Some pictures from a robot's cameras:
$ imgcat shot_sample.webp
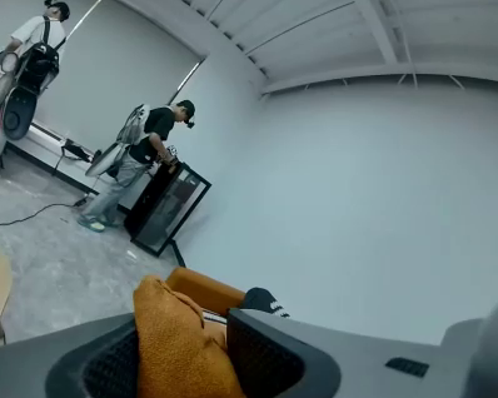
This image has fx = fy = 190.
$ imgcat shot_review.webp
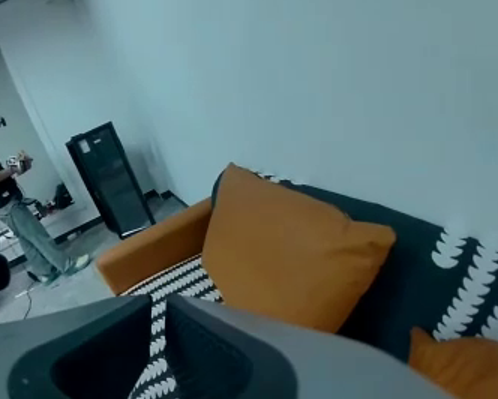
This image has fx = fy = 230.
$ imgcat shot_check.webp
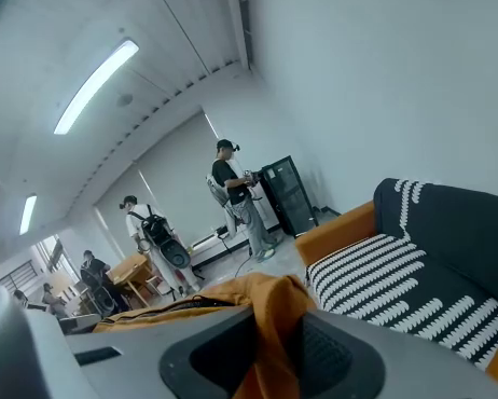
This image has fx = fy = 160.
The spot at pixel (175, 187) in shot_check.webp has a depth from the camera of 3.09 meters.
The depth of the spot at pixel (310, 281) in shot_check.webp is 0.84 meters.
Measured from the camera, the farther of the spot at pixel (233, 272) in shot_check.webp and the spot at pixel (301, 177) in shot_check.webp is the spot at pixel (301, 177) in shot_check.webp.
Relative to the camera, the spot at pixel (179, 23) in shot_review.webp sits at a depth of 0.68 meters.
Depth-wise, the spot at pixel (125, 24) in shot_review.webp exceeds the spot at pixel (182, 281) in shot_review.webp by 0.24 meters.
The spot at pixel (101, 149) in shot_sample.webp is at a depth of 1.98 meters.
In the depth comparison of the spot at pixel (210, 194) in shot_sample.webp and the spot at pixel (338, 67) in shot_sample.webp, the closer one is the spot at pixel (338, 67) in shot_sample.webp.
